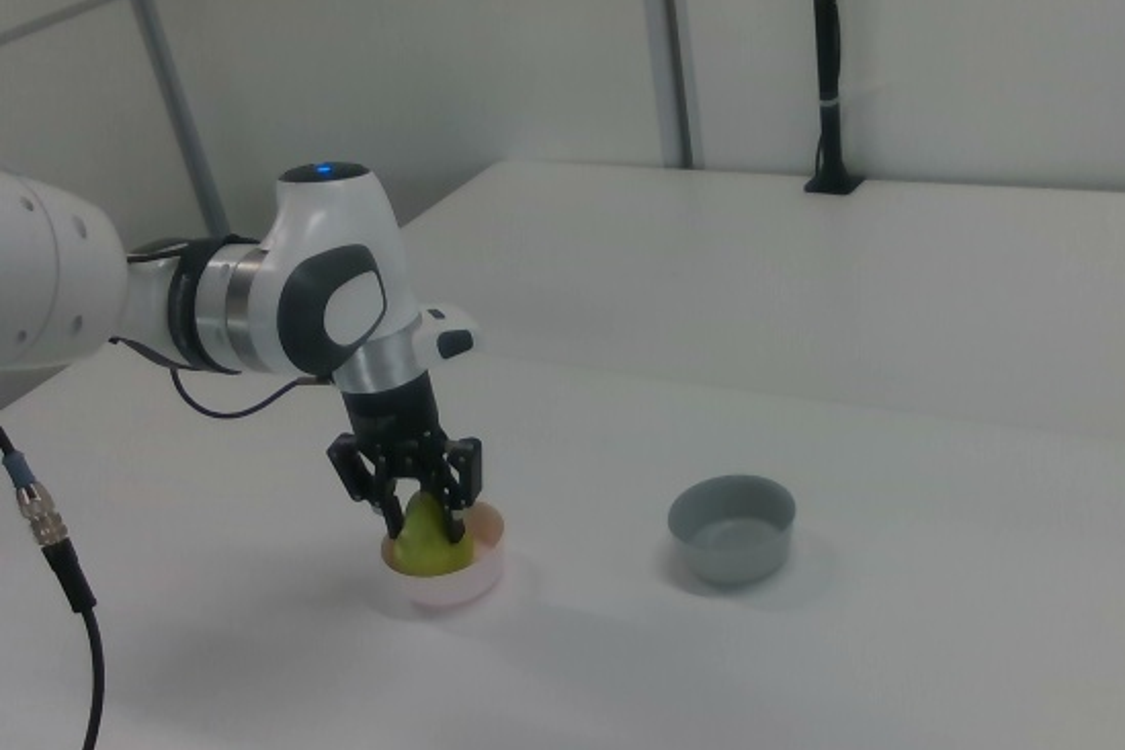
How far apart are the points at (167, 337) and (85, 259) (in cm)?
24.0
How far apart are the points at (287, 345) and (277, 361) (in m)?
0.02
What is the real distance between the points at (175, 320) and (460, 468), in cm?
27.2
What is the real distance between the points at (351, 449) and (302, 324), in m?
0.24
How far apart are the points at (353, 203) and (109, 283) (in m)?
0.27
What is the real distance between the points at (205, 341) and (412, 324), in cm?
17.0
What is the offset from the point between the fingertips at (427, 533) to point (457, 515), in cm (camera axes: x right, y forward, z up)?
3.4, -3.3, 1.9
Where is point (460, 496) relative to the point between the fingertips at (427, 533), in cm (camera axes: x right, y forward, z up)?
3.9, -5.3, 3.7
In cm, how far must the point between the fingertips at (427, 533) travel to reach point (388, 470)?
8.1
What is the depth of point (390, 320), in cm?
100.0
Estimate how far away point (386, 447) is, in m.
1.09
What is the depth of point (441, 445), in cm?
108.4
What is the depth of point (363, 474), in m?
1.14
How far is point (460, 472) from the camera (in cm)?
108.5
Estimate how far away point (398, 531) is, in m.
1.16
